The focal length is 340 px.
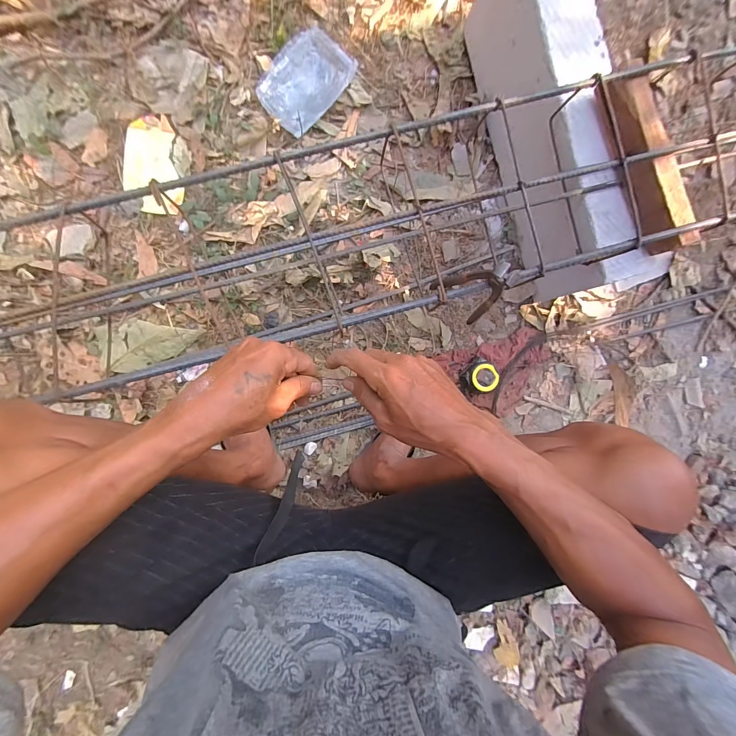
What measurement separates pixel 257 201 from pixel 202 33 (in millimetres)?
324

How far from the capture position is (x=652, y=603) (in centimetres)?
28.4

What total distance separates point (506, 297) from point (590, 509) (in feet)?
1.674

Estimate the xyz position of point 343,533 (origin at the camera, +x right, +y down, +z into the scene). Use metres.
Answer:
(-0.034, 0.226, 0.460)

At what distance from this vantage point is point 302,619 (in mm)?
325

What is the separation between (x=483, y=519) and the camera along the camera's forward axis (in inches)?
16.65

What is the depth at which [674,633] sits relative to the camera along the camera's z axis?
27.5 centimetres

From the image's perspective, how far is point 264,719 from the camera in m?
0.204

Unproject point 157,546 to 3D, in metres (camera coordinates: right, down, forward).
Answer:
(-0.215, 0.183, 0.345)

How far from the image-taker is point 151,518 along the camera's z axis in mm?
340

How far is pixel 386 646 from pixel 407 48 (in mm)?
976

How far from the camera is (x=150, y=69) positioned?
0.632 metres

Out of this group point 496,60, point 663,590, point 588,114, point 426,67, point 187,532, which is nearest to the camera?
point 663,590

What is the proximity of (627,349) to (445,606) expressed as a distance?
696mm

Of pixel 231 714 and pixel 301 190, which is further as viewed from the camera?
pixel 301 190

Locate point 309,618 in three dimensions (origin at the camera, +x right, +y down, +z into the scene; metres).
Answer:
(-0.057, 0.244, 0.327)

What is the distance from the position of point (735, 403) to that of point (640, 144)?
0.701 meters

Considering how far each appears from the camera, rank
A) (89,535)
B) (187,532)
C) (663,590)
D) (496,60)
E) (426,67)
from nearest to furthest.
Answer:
(89,535) < (663,590) < (187,532) < (496,60) < (426,67)

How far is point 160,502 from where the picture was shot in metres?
0.349

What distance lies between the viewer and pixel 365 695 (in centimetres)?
23.1

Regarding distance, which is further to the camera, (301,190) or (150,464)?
(301,190)

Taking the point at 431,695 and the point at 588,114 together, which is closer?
the point at 431,695

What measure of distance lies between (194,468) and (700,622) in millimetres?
553
